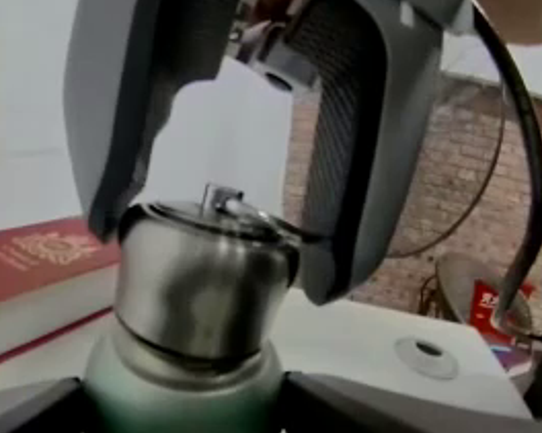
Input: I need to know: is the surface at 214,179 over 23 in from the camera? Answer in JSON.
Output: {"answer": true}
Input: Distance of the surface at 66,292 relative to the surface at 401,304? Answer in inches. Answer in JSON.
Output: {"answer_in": 72.3}
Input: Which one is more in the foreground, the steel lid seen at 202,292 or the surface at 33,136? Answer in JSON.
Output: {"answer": "steel lid seen at 202,292"}
